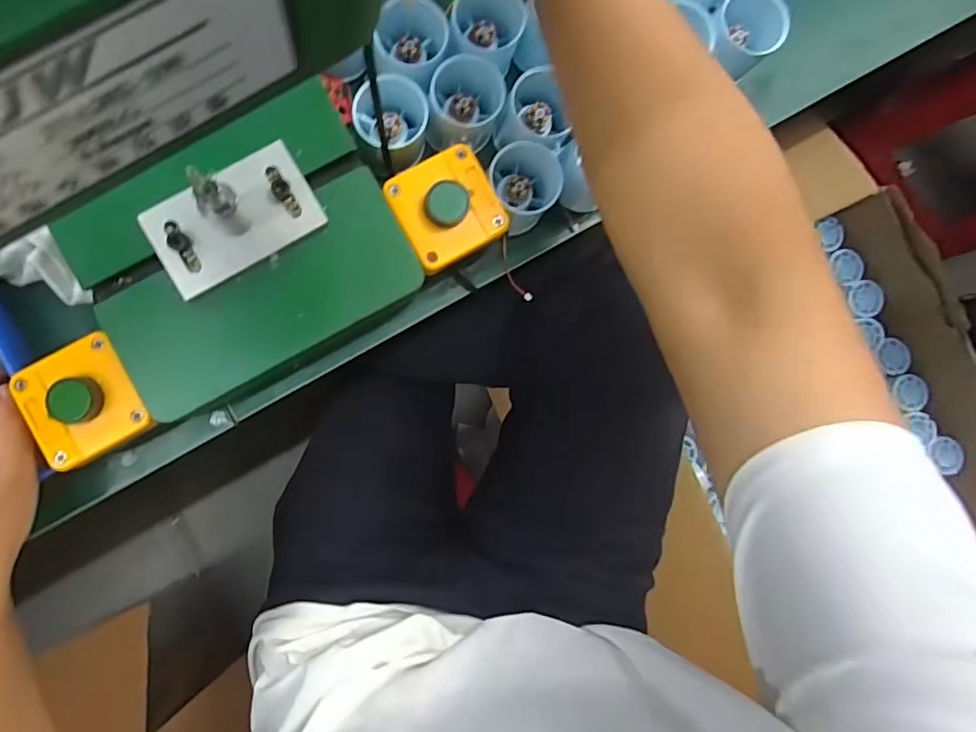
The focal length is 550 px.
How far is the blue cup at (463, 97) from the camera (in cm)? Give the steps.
Edges: (475, 55), (475, 152)
True size ≈ 7.1 cm
Apparent size = 152 - 55 = 97 px
Distance from the camera = focal length · true size / apparent size = 550 · 7.1 / 97 = 40.3 cm
